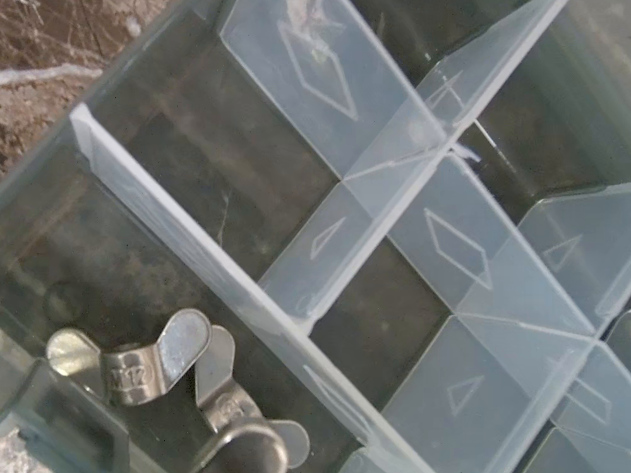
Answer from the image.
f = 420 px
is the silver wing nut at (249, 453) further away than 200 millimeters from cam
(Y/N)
N
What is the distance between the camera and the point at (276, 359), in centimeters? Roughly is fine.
16 centimeters
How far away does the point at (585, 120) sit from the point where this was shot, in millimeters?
182 millimeters
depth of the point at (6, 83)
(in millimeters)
126 millimeters
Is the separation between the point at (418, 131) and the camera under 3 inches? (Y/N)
N
